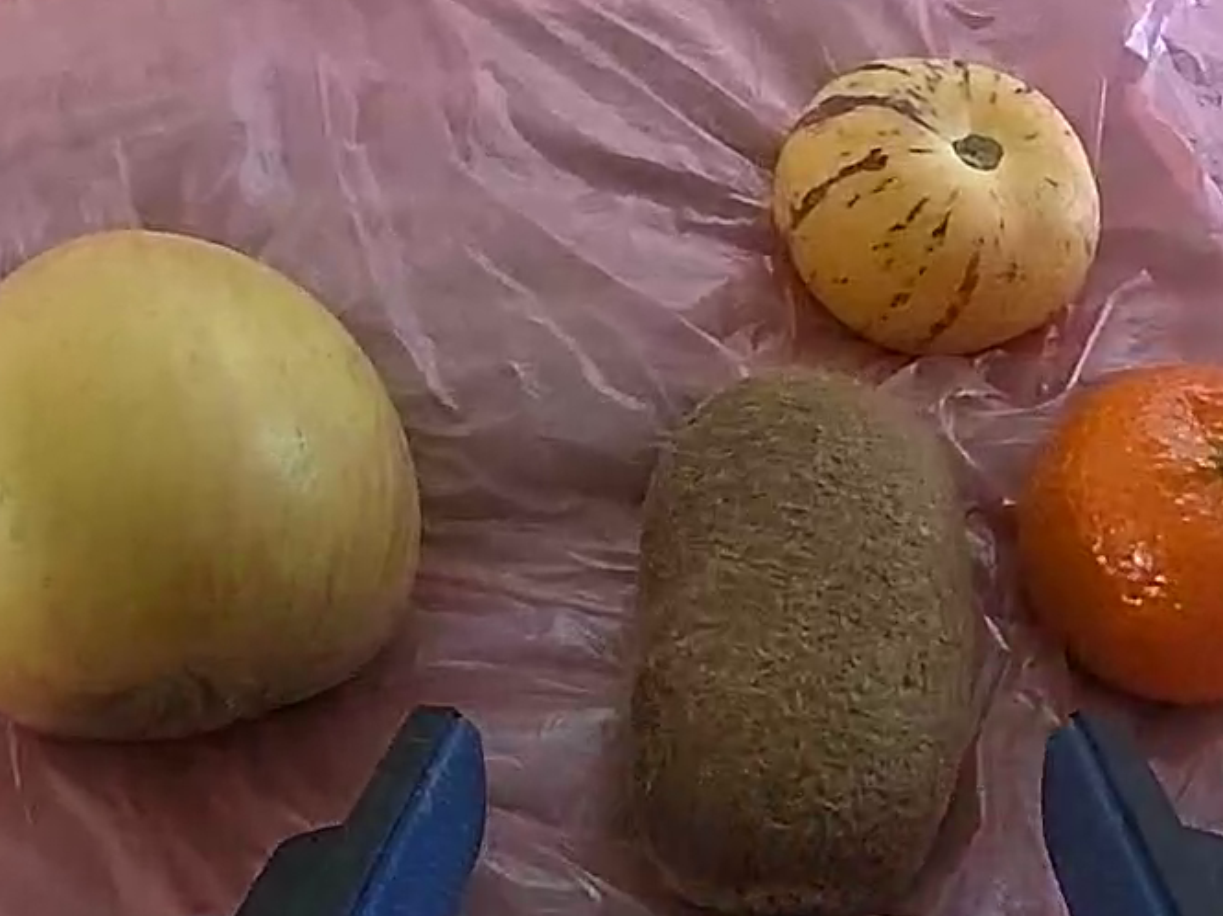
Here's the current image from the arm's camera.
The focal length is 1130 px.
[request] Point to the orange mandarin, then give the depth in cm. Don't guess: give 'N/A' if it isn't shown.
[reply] [1187, 536], 13.4 centimetres
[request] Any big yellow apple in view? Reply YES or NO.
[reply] YES
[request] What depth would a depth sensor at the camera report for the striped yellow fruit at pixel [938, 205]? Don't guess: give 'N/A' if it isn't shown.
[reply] The striped yellow fruit at pixel [938, 205] sits 16.7 centimetres from the camera.
